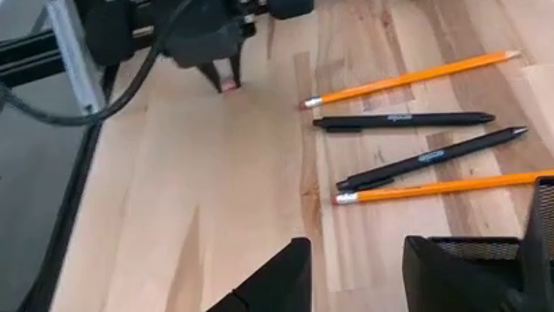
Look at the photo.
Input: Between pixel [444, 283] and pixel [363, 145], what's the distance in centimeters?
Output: Around 27.7 centimetres, point to point.
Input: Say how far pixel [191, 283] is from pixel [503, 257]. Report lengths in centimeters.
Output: Just about 21.8 centimetres.
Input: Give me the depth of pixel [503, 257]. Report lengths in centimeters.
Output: It's about 24.8 centimetres away.
